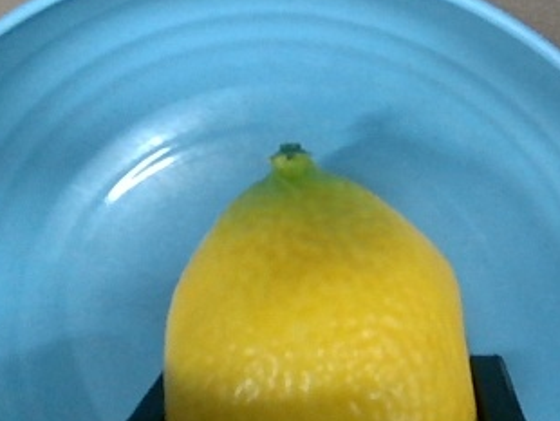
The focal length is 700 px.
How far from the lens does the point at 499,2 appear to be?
0.151 m

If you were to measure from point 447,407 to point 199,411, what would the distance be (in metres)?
0.041

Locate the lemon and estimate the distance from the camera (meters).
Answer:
(317,351), 0.116 meters

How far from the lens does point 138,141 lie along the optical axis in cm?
16.7

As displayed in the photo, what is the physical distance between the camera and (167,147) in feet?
0.547

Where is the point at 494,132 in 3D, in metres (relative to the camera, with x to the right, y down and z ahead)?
(0.047, -0.017, 0.147)

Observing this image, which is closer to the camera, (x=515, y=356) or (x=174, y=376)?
(x=174, y=376)

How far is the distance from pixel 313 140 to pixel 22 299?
0.266 ft

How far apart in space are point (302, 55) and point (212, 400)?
72 mm

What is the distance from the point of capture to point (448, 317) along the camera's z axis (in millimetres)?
128

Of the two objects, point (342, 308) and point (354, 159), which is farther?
point (354, 159)

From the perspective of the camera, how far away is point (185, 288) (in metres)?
0.136

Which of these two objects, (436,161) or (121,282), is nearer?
(436,161)

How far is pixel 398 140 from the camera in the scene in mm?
155

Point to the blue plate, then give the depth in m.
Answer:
(0,233), 0.177 m

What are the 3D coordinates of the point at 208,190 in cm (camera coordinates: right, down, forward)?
(-1.6, -0.5, 16.8)

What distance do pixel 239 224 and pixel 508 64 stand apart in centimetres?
6.2

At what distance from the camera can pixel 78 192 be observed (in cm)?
17.4

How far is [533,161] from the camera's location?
147 mm
